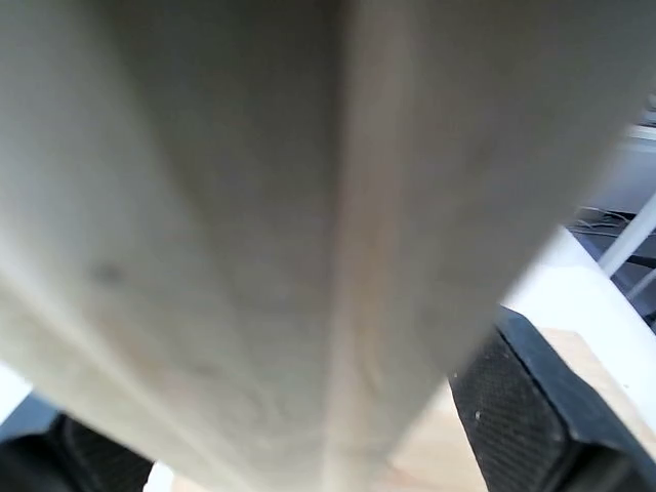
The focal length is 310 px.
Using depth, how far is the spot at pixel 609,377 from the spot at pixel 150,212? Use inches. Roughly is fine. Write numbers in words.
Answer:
twelve inches
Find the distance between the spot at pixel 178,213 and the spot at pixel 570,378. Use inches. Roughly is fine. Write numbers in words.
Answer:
three inches
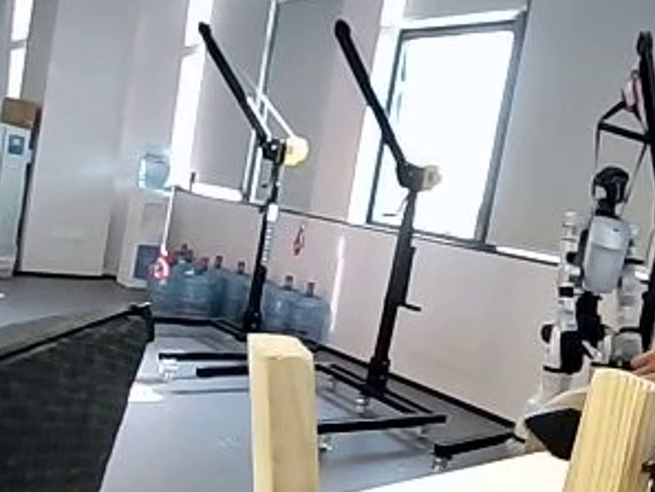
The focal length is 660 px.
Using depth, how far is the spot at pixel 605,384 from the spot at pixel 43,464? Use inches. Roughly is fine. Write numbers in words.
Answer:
nine inches
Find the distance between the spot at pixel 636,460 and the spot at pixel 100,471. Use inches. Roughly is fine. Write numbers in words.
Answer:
nine inches
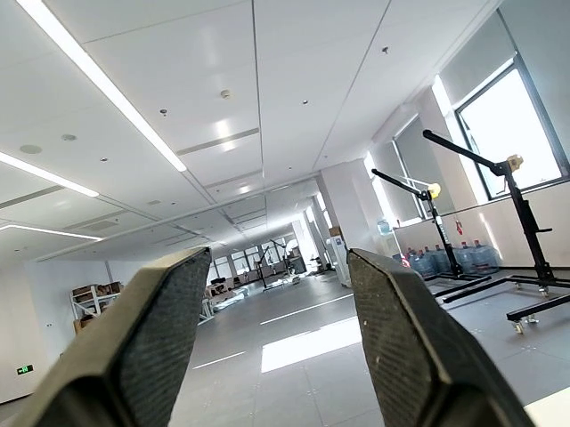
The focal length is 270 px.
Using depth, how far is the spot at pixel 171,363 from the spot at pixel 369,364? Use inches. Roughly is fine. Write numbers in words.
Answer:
two inches
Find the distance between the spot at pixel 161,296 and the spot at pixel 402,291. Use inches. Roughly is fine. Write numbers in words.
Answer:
two inches
